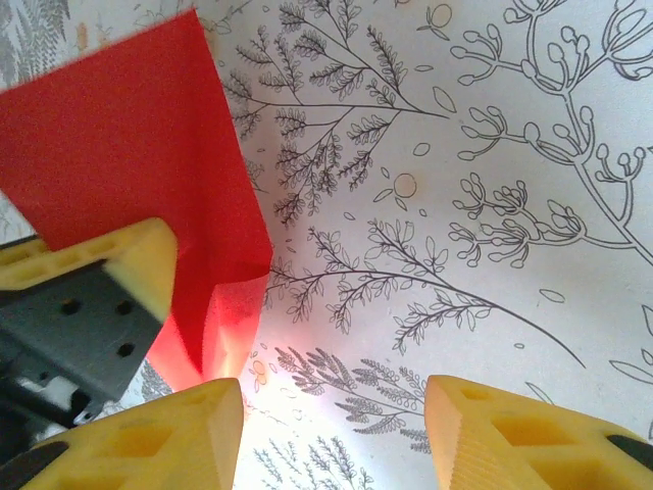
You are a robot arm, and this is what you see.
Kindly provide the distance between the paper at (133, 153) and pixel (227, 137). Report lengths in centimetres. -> ~3.9 cm.
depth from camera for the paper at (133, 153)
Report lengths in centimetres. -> ~15.3 cm.
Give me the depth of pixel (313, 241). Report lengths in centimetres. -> ~17.6 cm.
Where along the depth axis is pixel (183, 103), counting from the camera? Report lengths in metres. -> ~0.160 m.
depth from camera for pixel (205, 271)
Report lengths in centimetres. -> ~19.0 cm.
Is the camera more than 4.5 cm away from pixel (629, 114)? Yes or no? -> Yes.
